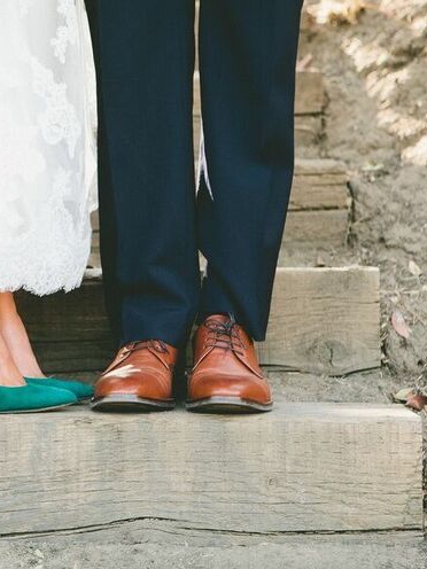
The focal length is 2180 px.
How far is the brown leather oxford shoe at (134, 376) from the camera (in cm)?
279.6
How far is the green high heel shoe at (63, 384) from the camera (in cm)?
290.5
